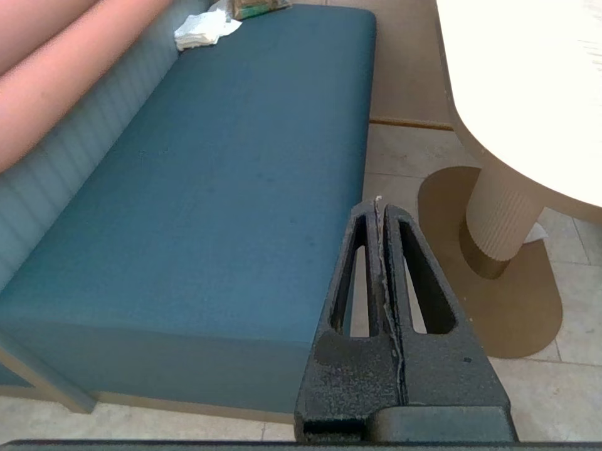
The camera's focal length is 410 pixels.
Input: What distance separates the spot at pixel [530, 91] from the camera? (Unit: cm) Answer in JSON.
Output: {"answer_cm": 43.9}
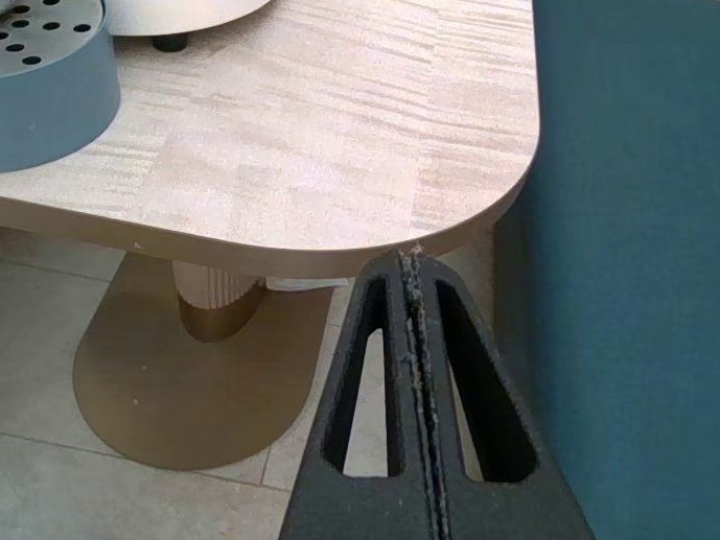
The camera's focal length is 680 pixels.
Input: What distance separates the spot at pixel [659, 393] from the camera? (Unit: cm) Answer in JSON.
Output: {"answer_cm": 67.8}
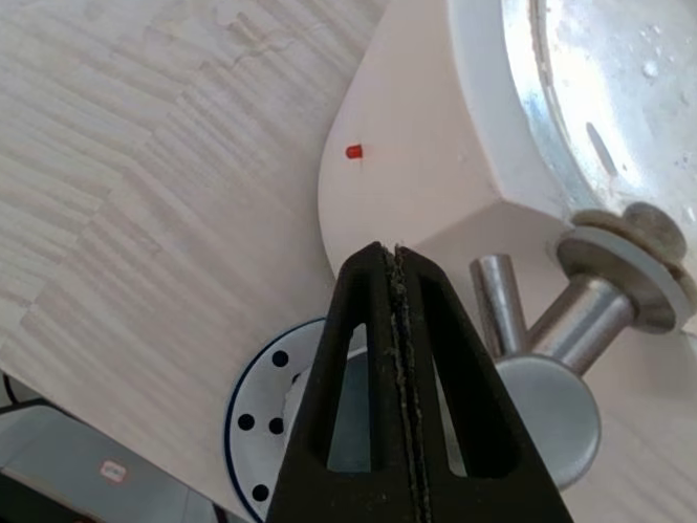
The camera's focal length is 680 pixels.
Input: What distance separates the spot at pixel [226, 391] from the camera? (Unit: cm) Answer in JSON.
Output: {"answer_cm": 36.6}
